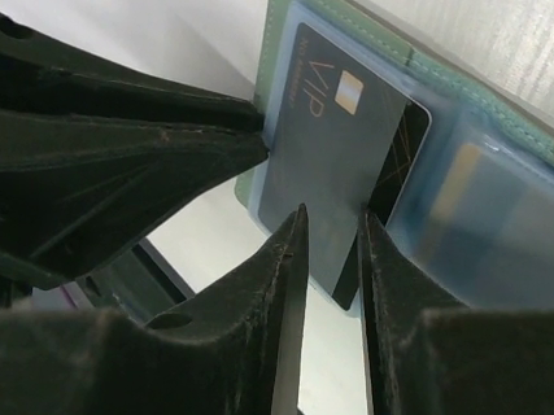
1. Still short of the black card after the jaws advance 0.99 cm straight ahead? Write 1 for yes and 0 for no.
1
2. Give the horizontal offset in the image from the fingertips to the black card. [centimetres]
0.5 cm right.
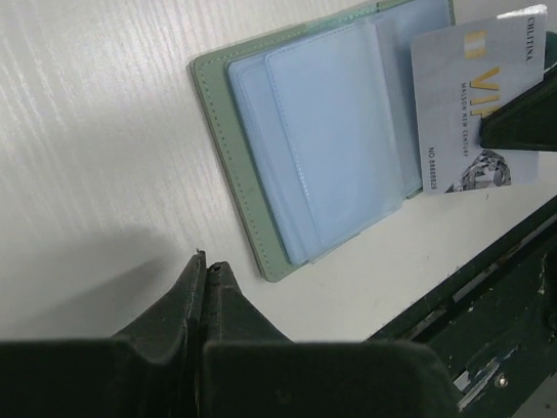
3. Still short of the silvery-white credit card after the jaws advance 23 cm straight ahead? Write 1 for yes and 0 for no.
0
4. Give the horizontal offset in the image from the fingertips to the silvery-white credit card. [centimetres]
12.3 cm right.
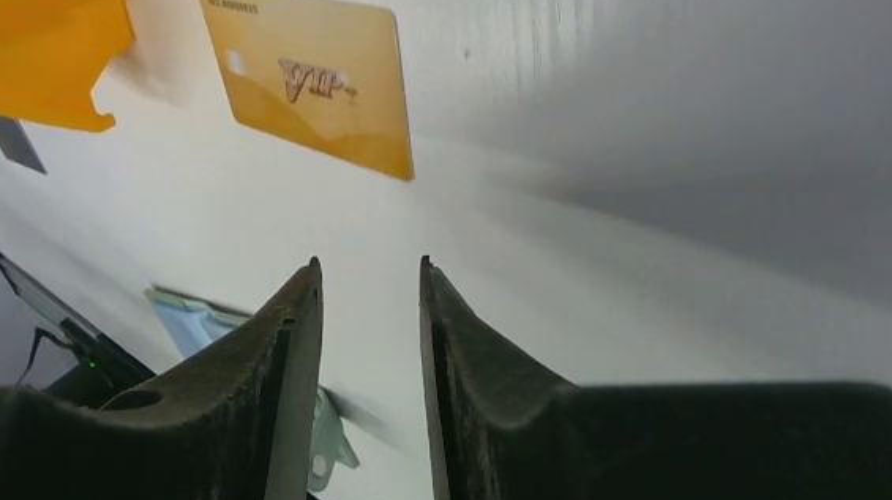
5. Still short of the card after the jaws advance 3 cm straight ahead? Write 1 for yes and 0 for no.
1
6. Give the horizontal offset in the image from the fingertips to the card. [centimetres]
2.0 cm left.
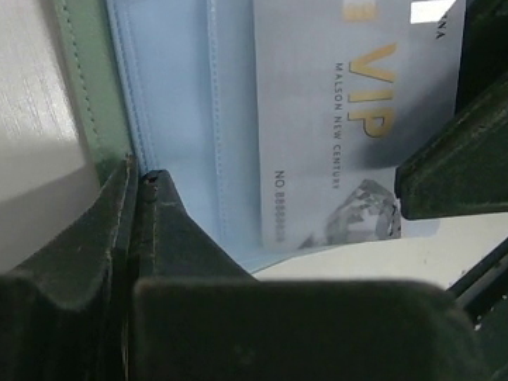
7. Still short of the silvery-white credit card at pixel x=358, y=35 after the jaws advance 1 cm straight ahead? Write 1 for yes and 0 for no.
1
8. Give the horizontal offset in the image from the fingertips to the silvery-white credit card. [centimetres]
5.5 cm right.
